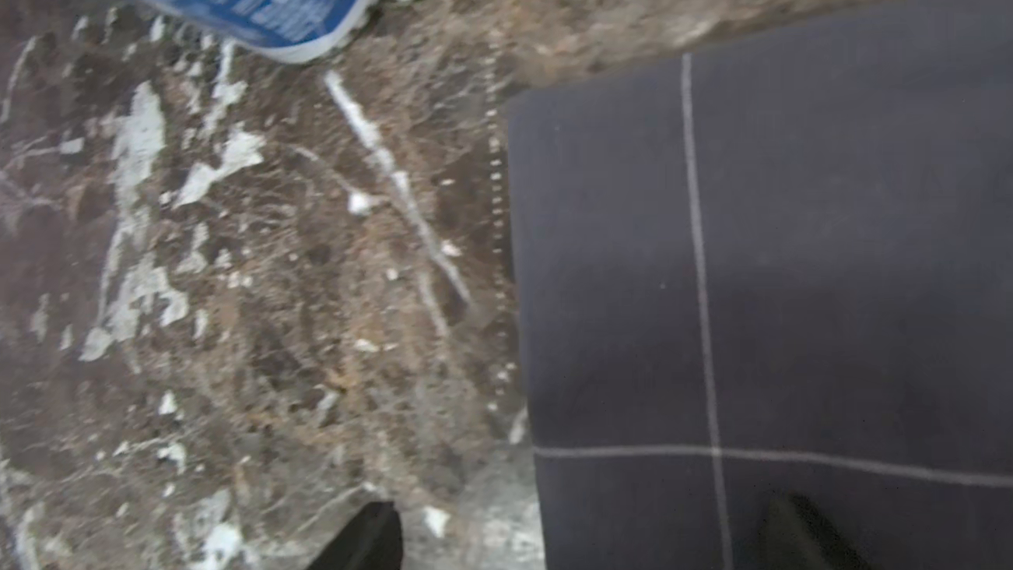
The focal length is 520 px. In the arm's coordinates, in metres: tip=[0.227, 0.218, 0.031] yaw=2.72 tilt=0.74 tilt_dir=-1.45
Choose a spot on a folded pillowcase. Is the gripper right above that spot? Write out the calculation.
Folded pillowcase: pixel (968, 293)
Spot straight below the gripper: (619, 499)
Error right in the picture ≈ 0.065 m
Error up in the picture ≈ 0.040 m
Picture right, in the arm's axes = (cos(yaw), sin(yaw)) = (cos(2.72), sin(2.72)) = (-0.912, 0.409)
Picture up, in the arm's axes = (-sin(yaw), cos(yaw)) = (-0.409, -0.912)
Move = error right × picture right + error up × picture up = 0.065 × (-0.912, 0.409) + 0.040 × (-0.409, -0.912) = (-0.076, -0.010) m
Goal = tip + move = (0.227, 0.218) + (-0.076, -0.010) = (0.151, 0.208) m
Distance to move = √((-0.076)² + (-0.010)²) = 0.077 m
Lined up (within 0.02 m)? 0.077 ≥ 0.02, so no
